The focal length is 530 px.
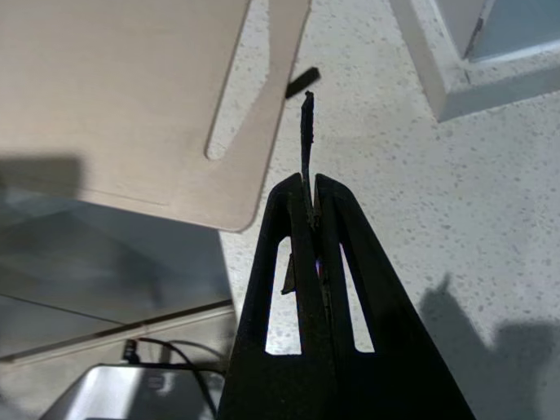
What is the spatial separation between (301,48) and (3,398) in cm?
123.0

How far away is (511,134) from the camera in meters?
0.37

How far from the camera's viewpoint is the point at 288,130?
384 millimetres

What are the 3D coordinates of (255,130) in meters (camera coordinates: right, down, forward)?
(-0.019, -0.058, 0.383)

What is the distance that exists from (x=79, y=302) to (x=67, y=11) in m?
0.53

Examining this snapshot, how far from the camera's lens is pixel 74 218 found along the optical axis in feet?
1.50

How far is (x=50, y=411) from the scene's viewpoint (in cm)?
95.8

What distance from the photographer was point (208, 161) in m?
0.38

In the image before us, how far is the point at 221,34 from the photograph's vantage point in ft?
1.35

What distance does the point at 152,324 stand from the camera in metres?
1.26

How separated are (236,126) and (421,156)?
0.13 metres

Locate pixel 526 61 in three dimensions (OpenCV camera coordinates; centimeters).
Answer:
(15.7, -9.5, 33.8)

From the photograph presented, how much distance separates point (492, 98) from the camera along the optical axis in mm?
361

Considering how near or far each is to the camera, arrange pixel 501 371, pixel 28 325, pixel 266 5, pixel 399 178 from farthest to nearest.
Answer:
pixel 28 325, pixel 266 5, pixel 399 178, pixel 501 371

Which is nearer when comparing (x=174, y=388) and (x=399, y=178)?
(x=399, y=178)

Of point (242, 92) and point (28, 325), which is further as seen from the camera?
point (28, 325)

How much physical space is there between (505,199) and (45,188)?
0.33m

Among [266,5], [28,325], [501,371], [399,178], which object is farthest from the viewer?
[28,325]

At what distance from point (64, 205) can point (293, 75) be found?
0.669ft

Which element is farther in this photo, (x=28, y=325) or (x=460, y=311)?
(x=28, y=325)

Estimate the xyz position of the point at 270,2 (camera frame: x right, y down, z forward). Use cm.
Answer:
(-0.9, -16.5, 41.4)

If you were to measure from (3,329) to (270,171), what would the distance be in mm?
735

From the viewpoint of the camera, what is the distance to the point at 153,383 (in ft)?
3.16
